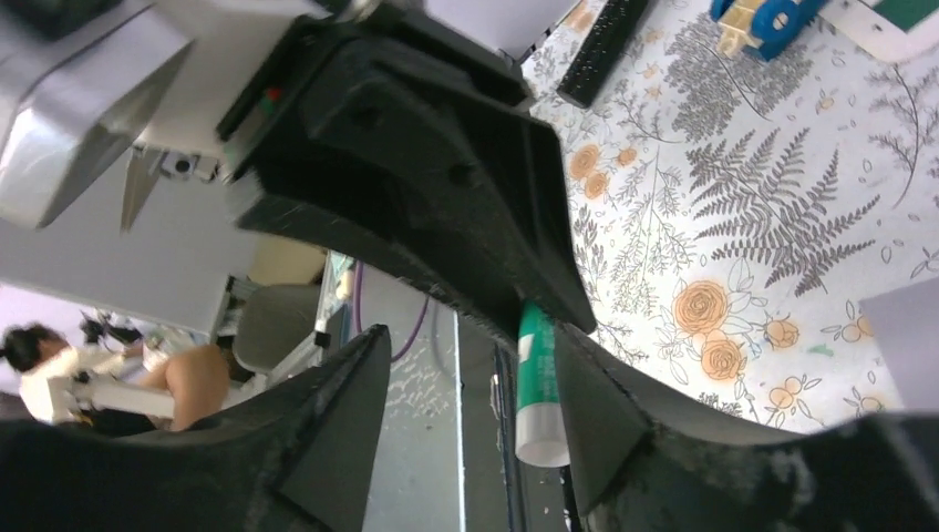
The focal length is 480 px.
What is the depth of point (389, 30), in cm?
12.1
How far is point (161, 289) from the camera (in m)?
2.129
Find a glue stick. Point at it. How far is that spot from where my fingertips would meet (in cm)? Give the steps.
Where the fingertips would meet: pixel (471, 330), depth ≈ 14.9 cm
Glue stick: pixel (543, 451), depth ≈ 14.6 cm
Ahead = object depth − fingertip depth = 14.6 − 14.9 = -0.3 cm
Right of the fingertips ≈ 2.2 cm
Down from the fingertips ≈ 3.7 cm
Distance = √(ahead² + right² + down²) = √((-0.3)² + 2.2² + 3.7²) = 4.3 cm
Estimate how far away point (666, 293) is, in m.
0.365
